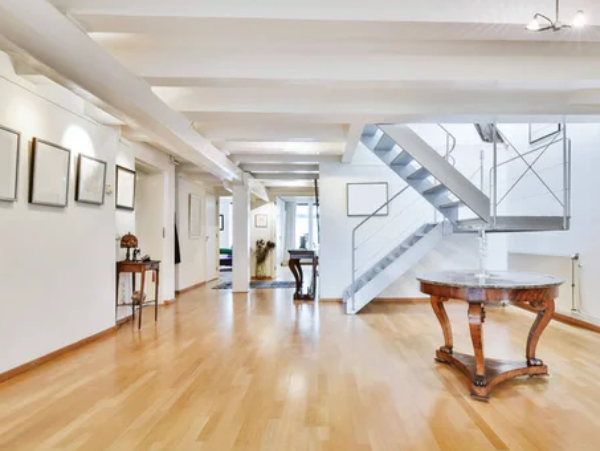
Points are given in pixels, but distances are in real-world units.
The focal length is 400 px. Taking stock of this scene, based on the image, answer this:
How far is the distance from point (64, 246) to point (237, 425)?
8.34 ft

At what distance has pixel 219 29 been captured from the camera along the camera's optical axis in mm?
2632

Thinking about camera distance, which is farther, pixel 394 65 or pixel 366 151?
pixel 366 151

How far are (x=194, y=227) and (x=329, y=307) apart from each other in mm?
3739

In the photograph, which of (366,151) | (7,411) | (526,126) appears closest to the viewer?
(7,411)

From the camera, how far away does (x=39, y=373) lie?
323 cm

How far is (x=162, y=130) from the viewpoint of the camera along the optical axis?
153 inches

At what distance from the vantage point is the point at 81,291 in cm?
406

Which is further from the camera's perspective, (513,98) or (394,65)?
(513,98)

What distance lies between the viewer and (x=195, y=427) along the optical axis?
87.2 inches

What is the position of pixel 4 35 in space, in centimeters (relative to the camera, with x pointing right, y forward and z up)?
(-148, 221, 96)

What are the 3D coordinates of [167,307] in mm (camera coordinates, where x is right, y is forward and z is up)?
(-1983, 6300, -1239)

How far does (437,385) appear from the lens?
2726 mm

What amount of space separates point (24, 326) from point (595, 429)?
3906mm

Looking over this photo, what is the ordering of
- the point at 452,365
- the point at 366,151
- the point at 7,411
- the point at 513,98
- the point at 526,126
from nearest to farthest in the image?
the point at 7,411, the point at 452,365, the point at 513,98, the point at 526,126, the point at 366,151

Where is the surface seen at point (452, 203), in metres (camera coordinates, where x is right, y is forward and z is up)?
(1.96, 5.05, 0.28)

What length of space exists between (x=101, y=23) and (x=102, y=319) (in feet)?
9.86

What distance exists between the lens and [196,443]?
2.04 metres

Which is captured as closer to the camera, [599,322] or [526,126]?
[599,322]

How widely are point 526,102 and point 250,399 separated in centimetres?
376

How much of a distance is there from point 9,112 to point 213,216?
7.14m

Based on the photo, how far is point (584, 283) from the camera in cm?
438

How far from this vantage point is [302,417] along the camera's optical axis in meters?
2.30
